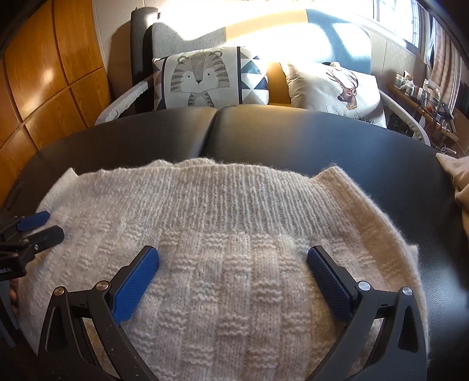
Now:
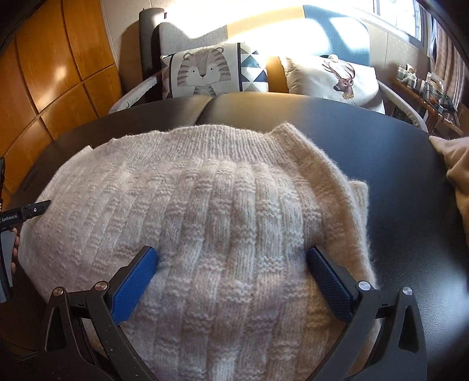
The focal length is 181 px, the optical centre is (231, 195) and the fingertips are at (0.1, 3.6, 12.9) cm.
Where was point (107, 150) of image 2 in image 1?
[95, 187]
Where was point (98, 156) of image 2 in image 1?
[84, 193]
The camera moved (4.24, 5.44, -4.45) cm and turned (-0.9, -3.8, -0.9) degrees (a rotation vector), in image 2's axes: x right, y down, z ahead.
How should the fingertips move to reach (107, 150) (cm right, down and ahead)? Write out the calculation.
Match in image 1: (95, 187)
Lens distortion: too large to triangulate
Estimated depth ~ 22.1 cm
Right of the camera ~ -18.8 cm
Down from the camera ~ -6.9 cm
From the fingertips = (right, down, depth) - fingertips = (-18.8, -6.9, 22.1) - (0.1, 3.6, 12.9) = (-18.9, -10.5, 9.2) cm
Between the fingers? no
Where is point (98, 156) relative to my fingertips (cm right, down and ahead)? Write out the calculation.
Match in image 1: (84, 193)
Lens distortion: too large to triangulate
Estimated depth ~ 22.0 cm
Right of the camera ~ -20.8 cm
Down from the camera ~ -6.1 cm
From the fingertips = (right, down, depth) - fingertips = (-20.8, -6.1, 22.0) - (0.1, 3.6, 12.9) = (-20.9, -9.7, 9.1) cm
Between the fingers? no
